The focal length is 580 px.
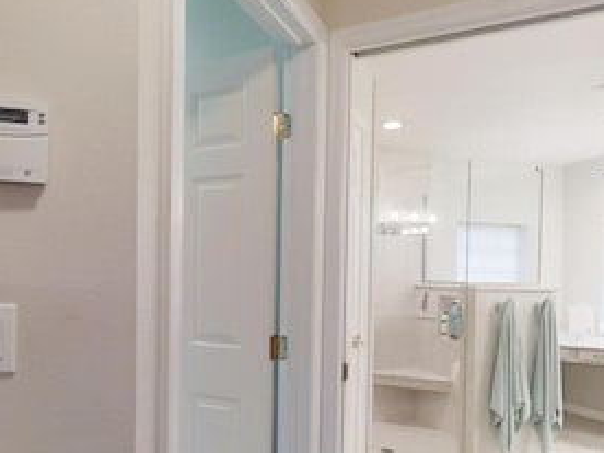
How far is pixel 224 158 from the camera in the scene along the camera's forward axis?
6.80 feet

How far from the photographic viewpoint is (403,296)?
4874mm

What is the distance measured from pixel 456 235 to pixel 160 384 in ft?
15.9

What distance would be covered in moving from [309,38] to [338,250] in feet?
2.33

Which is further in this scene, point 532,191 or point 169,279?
point 532,191

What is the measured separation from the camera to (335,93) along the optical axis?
2.07m

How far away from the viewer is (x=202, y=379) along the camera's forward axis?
204cm

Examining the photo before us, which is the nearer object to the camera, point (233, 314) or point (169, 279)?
point (169, 279)

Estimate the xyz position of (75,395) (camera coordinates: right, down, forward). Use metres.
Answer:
(-0.41, 0.30, 0.98)

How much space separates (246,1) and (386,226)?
11.4 feet

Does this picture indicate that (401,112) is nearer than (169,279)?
No

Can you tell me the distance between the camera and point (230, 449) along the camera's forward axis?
1987 mm

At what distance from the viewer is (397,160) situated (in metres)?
5.33

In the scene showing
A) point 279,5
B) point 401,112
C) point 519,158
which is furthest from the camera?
point 519,158

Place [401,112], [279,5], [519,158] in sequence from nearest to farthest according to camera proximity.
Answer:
[279,5] → [401,112] → [519,158]

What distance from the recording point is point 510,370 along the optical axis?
3891 millimetres

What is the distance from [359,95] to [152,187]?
198 cm

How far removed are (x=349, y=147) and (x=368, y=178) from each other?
105 cm

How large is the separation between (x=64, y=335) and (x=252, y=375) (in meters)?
1.06

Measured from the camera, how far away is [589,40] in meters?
2.98

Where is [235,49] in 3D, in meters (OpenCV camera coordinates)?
(-0.25, -0.62, 2.11)

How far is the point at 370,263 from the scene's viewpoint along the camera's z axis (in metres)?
3.20

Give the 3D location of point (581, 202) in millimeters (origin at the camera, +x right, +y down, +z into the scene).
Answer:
(2526, -196, 5696)
